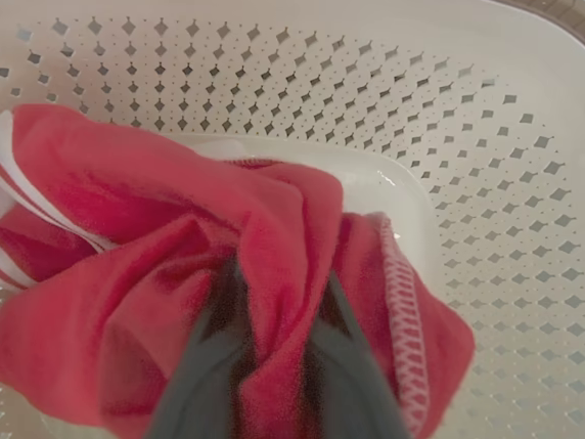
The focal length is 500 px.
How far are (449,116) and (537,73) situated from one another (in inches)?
1.69

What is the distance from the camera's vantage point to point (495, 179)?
0.214 m

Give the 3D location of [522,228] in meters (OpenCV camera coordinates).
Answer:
(0.095, 0.004, 0.208)

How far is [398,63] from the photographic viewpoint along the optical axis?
0.196 meters

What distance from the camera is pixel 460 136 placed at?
0.218m

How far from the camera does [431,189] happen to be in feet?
0.809

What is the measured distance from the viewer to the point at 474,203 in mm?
227

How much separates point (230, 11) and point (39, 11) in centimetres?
6.4

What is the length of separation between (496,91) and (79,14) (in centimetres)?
15.7

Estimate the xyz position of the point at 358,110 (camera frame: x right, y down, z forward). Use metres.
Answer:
(0.031, -0.051, 0.229)

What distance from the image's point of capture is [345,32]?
0.590 ft

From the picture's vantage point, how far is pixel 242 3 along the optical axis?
165 millimetres

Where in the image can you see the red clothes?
(102, 327)

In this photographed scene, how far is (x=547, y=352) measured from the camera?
8.02 inches
